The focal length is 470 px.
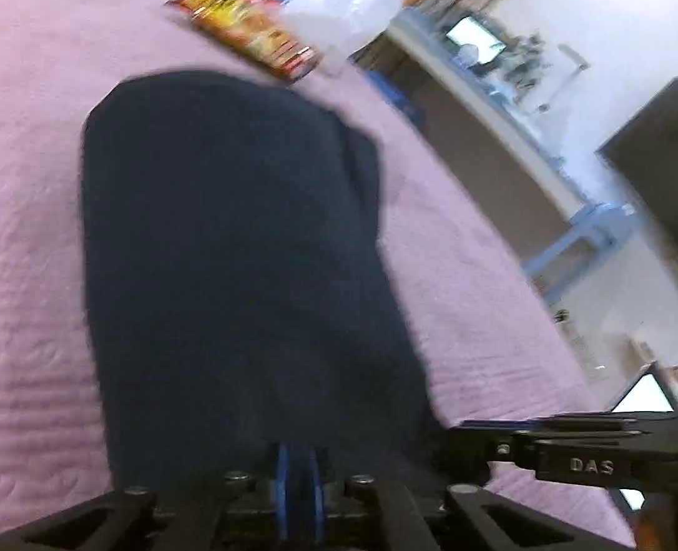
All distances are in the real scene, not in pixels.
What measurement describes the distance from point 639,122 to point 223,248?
76.28 inches

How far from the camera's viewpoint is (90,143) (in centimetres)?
19.7

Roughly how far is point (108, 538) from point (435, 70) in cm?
184.0

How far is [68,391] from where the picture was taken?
16.1cm

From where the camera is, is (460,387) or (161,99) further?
(460,387)

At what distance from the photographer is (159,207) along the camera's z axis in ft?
0.62

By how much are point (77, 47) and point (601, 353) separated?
6.236 ft

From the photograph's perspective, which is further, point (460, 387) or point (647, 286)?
point (647, 286)

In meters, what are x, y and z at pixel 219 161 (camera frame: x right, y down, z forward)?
(-0.056, -0.056, 0.214)

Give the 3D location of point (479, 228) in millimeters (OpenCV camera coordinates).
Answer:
(241, -85, 774)

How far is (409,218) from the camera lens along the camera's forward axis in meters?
0.56

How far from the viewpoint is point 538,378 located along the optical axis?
50.3 cm

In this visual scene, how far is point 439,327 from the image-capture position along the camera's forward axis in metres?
0.41

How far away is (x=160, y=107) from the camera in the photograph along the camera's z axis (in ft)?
0.69

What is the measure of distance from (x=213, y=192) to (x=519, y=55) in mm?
2180

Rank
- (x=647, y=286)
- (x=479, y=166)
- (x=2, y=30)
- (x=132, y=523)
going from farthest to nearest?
(x=479, y=166) > (x=647, y=286) > (x=2, y=30) > (x=132, y=523)

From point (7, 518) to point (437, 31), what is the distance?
237.2 cm

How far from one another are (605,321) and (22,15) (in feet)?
6.42

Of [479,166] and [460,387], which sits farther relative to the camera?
[479,166]

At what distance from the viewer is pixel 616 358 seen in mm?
1596

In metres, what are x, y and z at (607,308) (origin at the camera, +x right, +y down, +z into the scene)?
(1.083, 0.097, 1.654)

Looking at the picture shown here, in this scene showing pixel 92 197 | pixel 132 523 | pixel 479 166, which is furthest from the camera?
pixel 479 166

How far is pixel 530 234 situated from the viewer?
6.033ft
